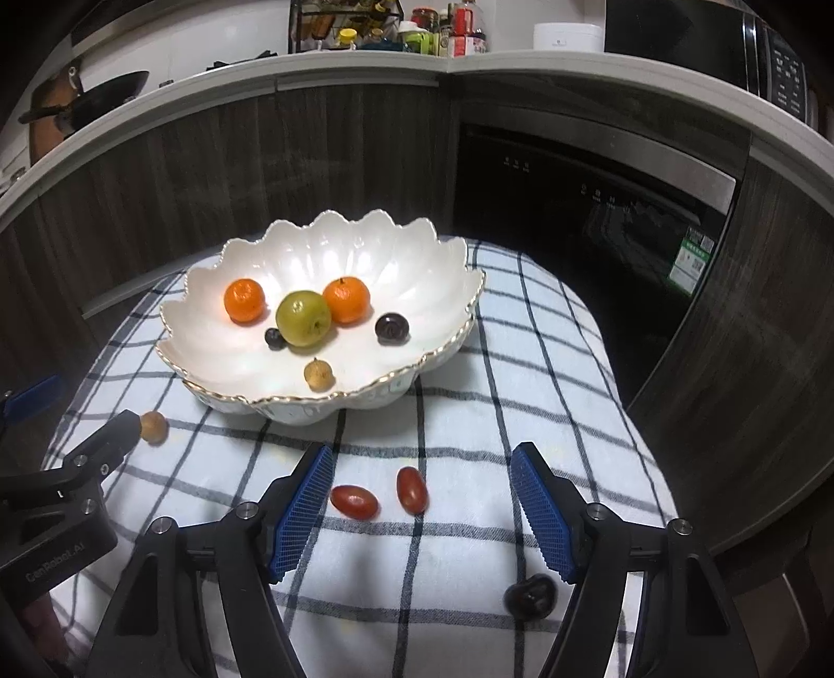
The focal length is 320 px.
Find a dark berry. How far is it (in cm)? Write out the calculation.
Pixel: (392, 328)
Edge pixels: (375, 328), (409, 328)
Apparent span = 409 - 375 = 34 px
Actual span ≈ 2.9 cm
Depth = focal length × actual span / apparent span = 320 × 2.9 / 34 = 27.3 cm
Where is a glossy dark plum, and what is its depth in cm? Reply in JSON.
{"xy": [531, 598], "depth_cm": 12.0}
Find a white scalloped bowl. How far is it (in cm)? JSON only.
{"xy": [418, 276], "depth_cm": 32.2}
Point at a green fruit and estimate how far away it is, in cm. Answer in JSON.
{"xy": [302, 316], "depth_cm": 24.3}
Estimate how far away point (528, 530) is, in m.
0.165
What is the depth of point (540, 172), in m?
0.468
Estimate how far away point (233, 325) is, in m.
0.285
